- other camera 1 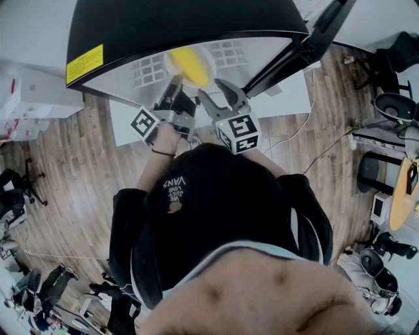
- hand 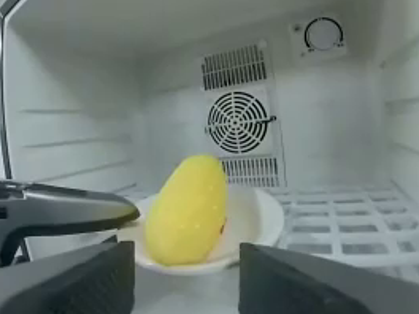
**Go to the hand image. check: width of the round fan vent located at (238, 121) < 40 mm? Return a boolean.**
False

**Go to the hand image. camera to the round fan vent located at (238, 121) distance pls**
~309 mm.

